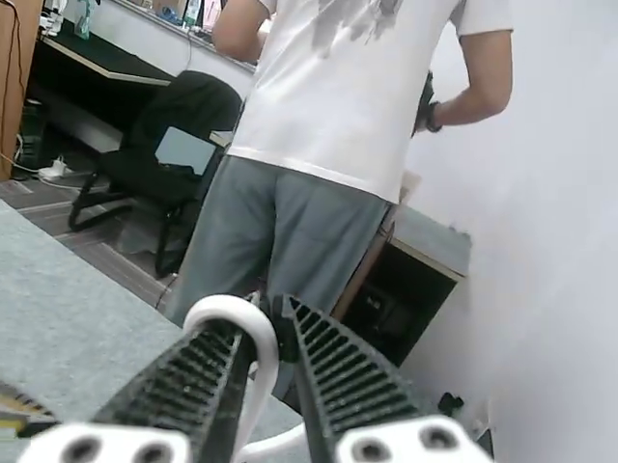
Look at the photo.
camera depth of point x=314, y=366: 9.9cm
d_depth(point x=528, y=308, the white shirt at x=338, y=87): 77.1cm
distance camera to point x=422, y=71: 79.3cm
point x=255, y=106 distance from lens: 84.2cm
